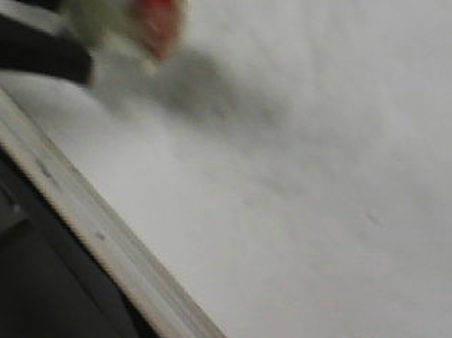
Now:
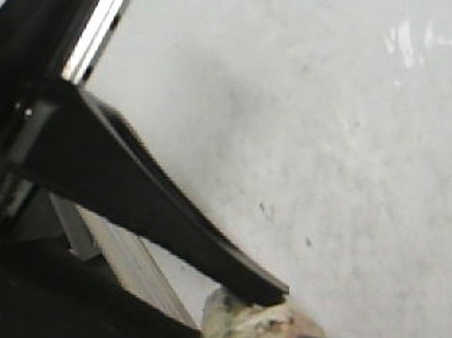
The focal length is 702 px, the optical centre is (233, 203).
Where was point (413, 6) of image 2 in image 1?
out of view
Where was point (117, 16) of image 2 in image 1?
out of view
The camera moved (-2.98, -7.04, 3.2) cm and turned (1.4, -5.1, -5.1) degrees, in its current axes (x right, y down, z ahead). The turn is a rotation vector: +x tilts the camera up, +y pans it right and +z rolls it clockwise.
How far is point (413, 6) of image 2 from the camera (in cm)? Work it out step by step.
In image 1: out of view, so can't triangulate
Estimated depth ≈ 22.1 cm
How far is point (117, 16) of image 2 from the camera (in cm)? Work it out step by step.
In image 1: out of view, so can't triangulate
Estimated depth ≈ 18.0 cm
